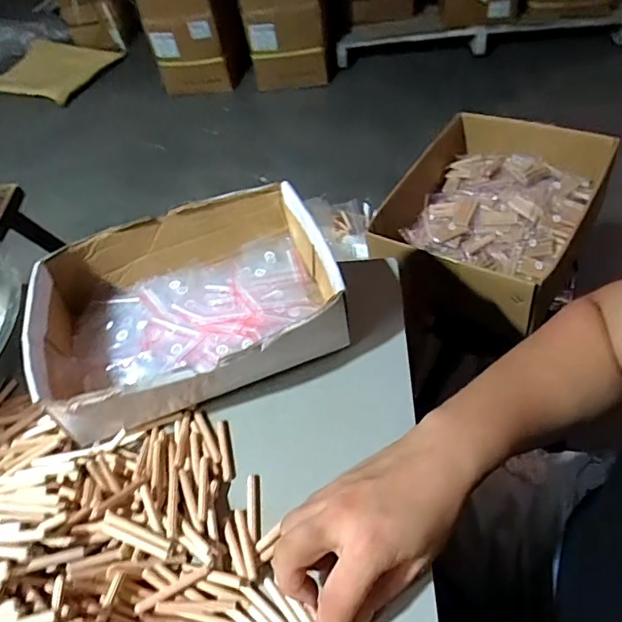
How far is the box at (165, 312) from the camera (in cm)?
44.8
